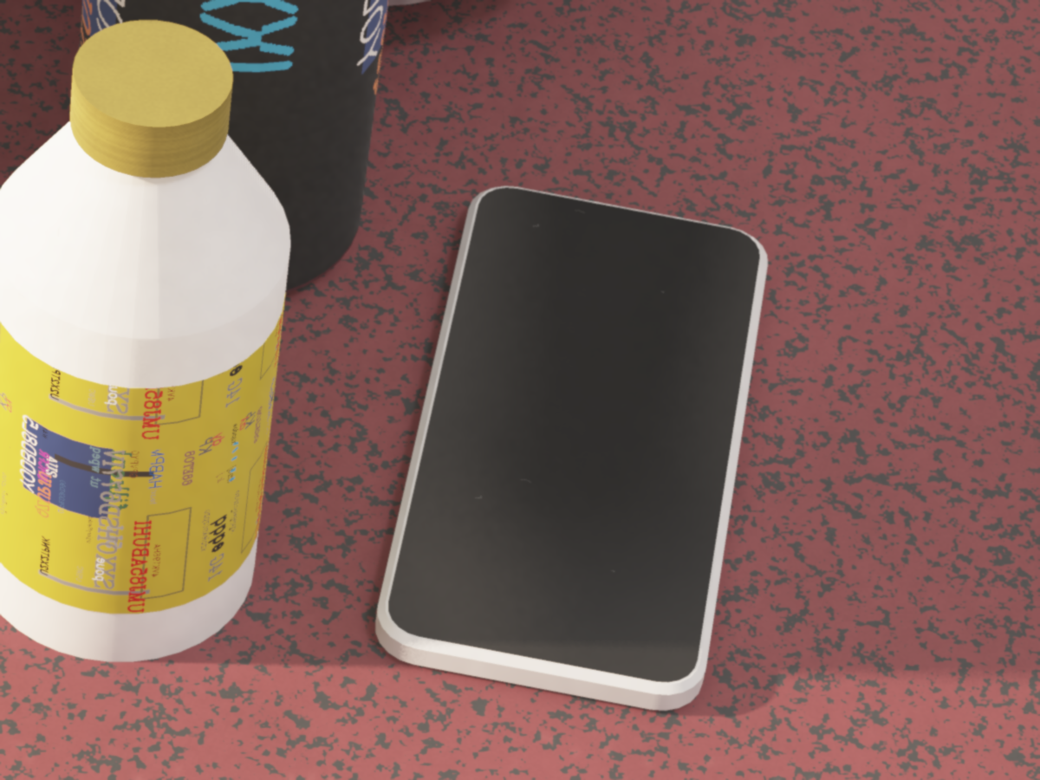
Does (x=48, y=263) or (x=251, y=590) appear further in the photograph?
(x=251, y=590)

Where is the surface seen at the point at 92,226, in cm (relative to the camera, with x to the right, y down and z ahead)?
(-8.1, -3.1, 81.1)

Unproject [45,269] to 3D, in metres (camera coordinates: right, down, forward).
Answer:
(-0.090, -0.023, 0.816)

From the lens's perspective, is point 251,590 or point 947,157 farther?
point 947,157

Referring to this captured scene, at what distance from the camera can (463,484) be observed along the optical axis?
0.917m

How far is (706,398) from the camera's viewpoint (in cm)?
94.4

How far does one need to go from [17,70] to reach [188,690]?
0.628 feet

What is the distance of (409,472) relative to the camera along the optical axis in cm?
92.0

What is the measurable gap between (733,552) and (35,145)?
0.633 feet

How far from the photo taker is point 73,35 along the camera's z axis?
1.015 meters

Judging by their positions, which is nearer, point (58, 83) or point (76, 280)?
point (76, 280)

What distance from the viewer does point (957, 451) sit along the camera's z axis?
953 mm

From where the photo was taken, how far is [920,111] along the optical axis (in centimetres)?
103.2

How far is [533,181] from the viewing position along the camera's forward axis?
99.9 centimetres

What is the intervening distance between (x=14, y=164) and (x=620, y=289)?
0.142 metres

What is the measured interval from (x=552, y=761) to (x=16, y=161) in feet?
0.676

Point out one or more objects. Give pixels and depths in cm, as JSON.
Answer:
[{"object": "phone", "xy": [577, 451], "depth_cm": 92.8}]

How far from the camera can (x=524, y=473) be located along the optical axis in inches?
36.29
